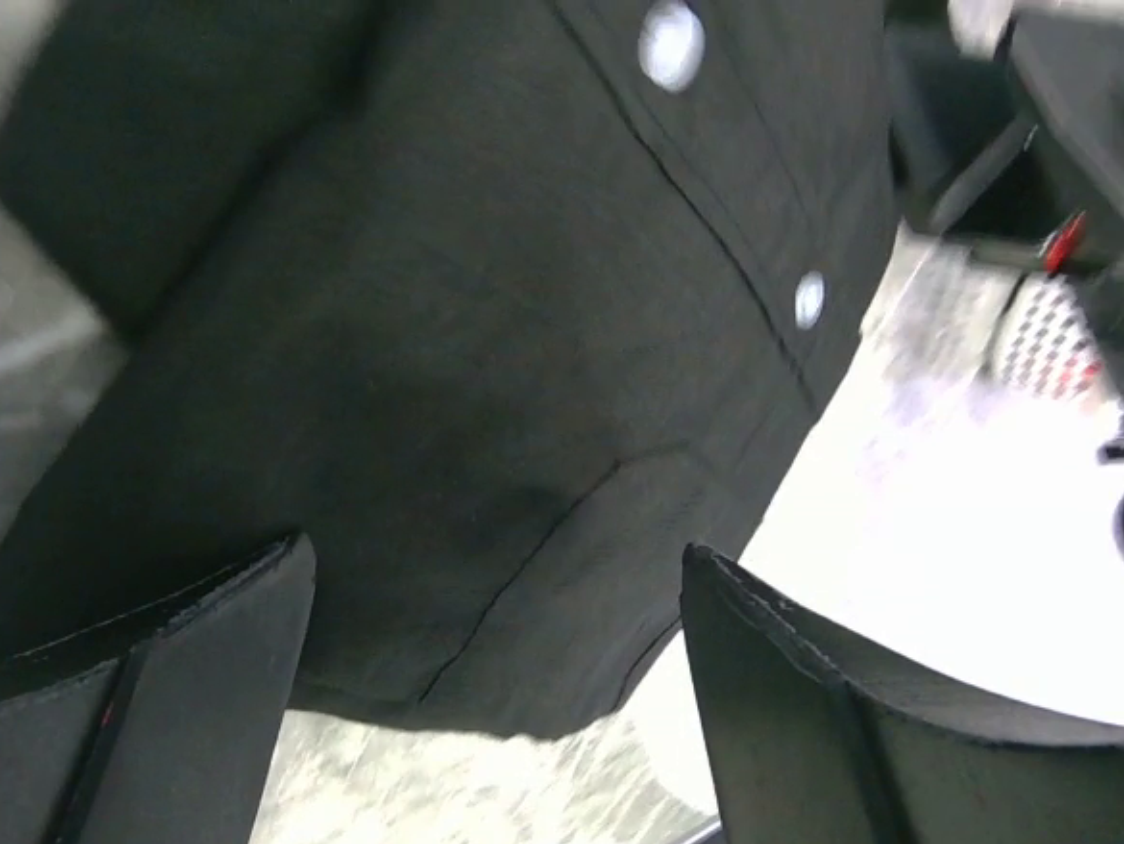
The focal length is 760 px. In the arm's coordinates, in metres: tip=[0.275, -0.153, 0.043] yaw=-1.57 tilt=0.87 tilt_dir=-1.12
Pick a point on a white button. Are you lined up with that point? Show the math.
White button: pixel (671, 39)
Going straight down, the gripper lands at: (429, 517)
Offset right in the image ≈ 0.038 m
Offset up in the image ≈ 0.090 m
Image right, in the arm's axes = (cos(yaw), sin(yaw)) = (cos(-1.57), sin(-1.57)) = (0.001, -1.000)
Image up, in the arm's axes = (-sin(yaw), cos(yaw)) = (1.000, 0.001)
Move = offset right · image right + offset up · image up = 0.038 · (0.001, -1.000) + 0.090 · (1.000, 0.001) = (0.090, -0.038) m
New position = tip + move = (0.275, -0.153) + (0.090, -0.038) = (0.365, -0.191) m
Length of the move = √(0.090² + (-0.038)²) = 0.098 m
Lined up (within 0.02 m)? 0.098 ≥ 0.02, so no
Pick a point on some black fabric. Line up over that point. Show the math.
Black fabric: pixel (483, 345)
Going straight down, the gripper lands at: (429, 517)
Offset right in the image ≈ 0.008 m
Offset up in the image ≈ 0.039 m
Image right, in the arm's axes = (cos(yaw), sin(yaw)) = (cos(-1.57), sin(-1.57)) = (0.001, -1.000)
Image up, in the arm's axes = (-sin(yaw), cos(yaw)) = (1.000, 0.001)
Move = offset right · image right + offset up · image up = 0.008 · (0.001, -1.000) + 0.039 · (1.000, 0.001) = (0.039, -0.008) m
New position = tip + move = (0.275, -0.153) + (0.039, -0.008) = (0.314, -0.161) m
Length of the move = √(0.039² + (-0.008)²) = 0.040 m
Already lined up (within 0.02 m)? 0.040 ≥ 0.02, so no
